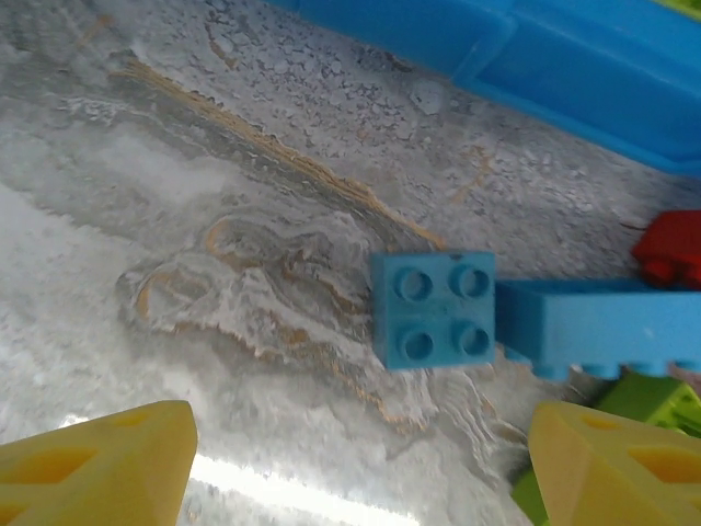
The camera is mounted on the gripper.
the small square blue brick located at column 433, row 309 depth value	117 millimeters
camera depth of the surface at column 472, row 261	118 millimeters
range to the long blue brick located at column 597, row 327	113 millimeters
